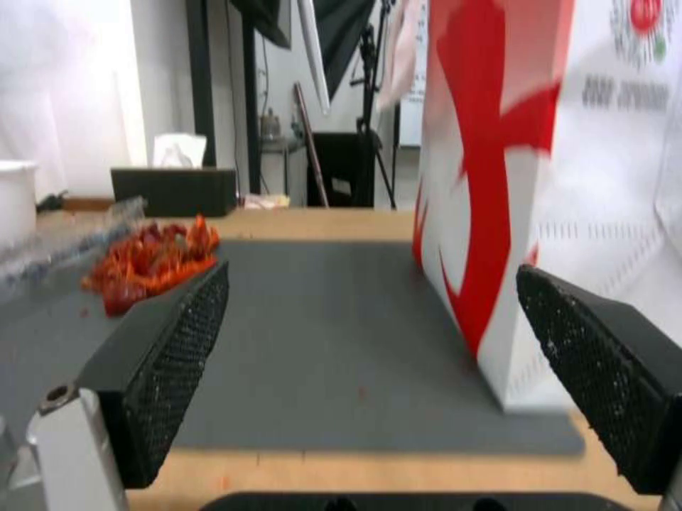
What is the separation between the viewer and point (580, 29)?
0.591 feet

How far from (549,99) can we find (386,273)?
28.4 centimetres

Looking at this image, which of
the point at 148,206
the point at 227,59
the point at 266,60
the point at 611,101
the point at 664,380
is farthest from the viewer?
the point at 266,60

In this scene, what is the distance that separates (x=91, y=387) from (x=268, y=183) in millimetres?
1848

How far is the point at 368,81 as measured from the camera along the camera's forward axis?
6.319 feet

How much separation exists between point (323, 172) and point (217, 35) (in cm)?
172.4

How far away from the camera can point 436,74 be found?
12.39 inches

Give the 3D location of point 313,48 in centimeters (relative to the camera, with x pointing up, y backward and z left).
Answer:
(55.2, -119.8, 10.2)

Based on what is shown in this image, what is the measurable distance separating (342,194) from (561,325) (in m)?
2.672

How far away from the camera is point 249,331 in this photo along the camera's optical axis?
33.0 centimetres

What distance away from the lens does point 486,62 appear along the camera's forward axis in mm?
236

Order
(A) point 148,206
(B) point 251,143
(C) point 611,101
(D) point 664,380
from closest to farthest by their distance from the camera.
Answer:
(D) point 664,380, (C) point 611,101, (A) point 148,206, (B) point 251,143

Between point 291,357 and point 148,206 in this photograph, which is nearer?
point 291,357

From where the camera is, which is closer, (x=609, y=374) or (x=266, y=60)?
(x=609, y=374)

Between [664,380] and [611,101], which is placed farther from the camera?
[611,101]

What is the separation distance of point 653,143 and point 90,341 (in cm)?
44.8

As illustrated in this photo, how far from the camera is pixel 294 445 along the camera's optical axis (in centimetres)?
21.0

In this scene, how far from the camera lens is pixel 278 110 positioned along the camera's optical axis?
2.685m

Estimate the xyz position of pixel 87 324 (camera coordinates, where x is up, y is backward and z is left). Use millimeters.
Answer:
(-50, -345, 259)

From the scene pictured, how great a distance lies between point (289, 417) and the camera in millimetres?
230

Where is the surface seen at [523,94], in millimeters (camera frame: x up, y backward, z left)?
(74, -205, -109)

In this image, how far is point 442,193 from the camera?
315 millimetres

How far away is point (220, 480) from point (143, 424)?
0.138m
